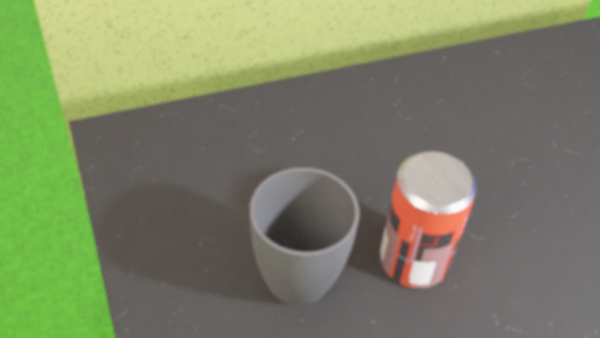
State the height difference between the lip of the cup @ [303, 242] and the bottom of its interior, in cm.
10.0
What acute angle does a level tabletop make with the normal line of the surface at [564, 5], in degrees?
0
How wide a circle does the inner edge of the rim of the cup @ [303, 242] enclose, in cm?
8.3
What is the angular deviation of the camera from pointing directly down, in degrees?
40
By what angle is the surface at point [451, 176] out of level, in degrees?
0
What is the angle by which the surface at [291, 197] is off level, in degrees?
85
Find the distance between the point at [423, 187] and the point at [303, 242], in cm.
14.3
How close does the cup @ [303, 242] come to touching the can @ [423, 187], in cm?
3.4
